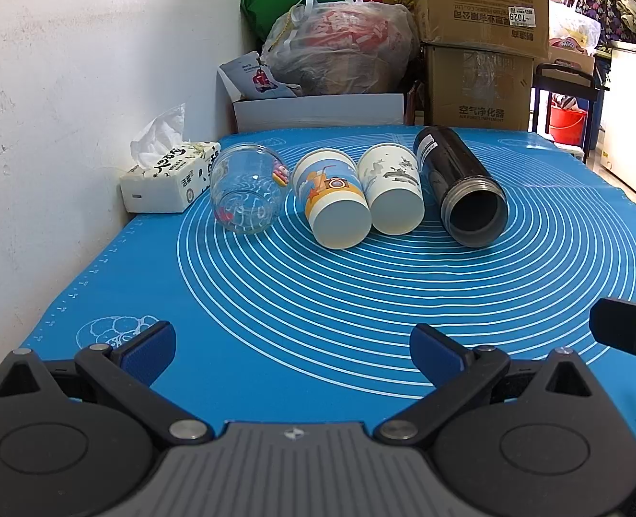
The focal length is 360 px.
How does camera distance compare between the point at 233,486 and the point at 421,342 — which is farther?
the point at 421,342

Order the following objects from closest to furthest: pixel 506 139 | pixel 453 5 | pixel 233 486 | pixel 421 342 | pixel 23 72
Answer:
pixel 233 486 → pixel 421 342 → pixel 23 72 → pixel 453 5 → pixel 506 139

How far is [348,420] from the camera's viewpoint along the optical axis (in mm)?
174

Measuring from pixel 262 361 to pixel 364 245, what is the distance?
0.146m

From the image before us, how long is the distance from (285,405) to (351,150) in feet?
1.452

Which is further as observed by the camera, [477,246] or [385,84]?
[385,84]

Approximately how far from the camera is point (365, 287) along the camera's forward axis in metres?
0.266

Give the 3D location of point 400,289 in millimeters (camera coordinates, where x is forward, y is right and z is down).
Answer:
(261, 62, 23)

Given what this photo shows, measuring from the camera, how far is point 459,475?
1.89 inches

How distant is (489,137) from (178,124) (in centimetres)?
54.0

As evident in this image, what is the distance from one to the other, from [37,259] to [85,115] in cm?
16.7

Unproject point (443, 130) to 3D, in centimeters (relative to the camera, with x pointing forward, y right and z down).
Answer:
(39.6, 15.3, -15.2)

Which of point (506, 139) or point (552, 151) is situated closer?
point (552, 151)

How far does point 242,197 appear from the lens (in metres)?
0.309

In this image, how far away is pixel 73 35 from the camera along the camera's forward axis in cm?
26.0

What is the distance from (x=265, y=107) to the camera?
2.263ft

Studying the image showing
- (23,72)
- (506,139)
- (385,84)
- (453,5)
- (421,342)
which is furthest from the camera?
(385,84)

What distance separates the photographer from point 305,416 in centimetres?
17.8

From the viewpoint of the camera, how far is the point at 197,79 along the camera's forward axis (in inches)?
22.32

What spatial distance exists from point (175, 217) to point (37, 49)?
0.249 m

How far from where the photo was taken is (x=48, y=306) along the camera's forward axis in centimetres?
27.4

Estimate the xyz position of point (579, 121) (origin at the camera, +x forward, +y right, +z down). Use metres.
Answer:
(1.758, 1.736, -0.857)

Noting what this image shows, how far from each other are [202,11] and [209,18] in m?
0.037
